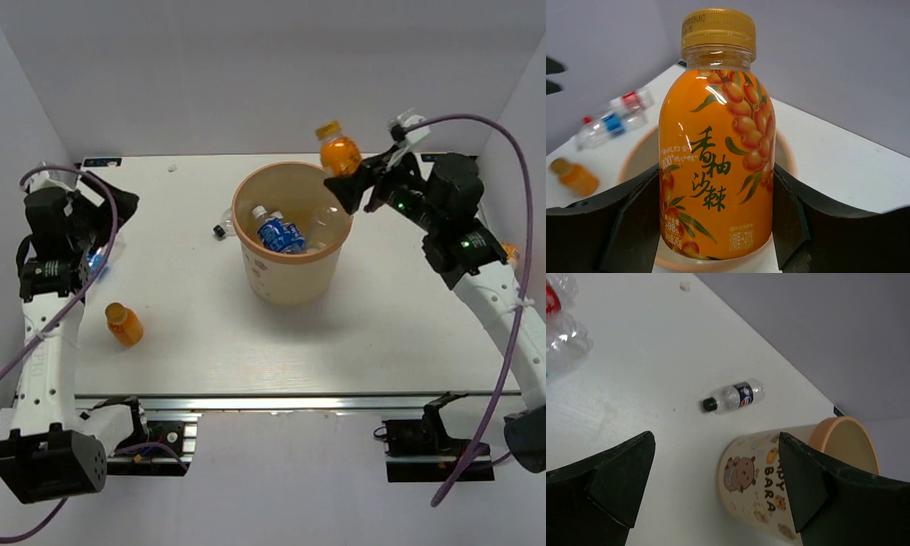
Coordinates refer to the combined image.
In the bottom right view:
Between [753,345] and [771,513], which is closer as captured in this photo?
[771,513]

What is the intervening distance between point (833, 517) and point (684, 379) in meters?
0.430

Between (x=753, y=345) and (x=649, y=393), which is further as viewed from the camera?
(x=753, y=345)

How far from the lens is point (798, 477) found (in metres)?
0.108

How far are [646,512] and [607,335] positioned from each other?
0.318m

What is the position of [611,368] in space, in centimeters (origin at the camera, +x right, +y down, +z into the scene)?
(-19.5, -7.5, 38.6)

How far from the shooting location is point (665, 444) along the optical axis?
429 millimetres

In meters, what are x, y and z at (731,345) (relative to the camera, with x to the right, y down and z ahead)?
(0.021, -0.170, 0.575)

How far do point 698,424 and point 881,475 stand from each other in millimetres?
756

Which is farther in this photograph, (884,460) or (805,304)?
(884,460)

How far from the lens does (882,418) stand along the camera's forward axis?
892 millimetres

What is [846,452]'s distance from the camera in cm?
46.1

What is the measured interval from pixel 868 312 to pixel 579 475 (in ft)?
2.060

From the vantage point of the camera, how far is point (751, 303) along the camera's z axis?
1.849 feet

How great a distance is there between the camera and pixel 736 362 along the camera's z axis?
580 millimetres

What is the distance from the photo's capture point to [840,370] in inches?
27.88

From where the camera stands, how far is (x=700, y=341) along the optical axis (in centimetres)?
51.6

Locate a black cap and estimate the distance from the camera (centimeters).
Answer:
[710, 405], 47.3 centimeters
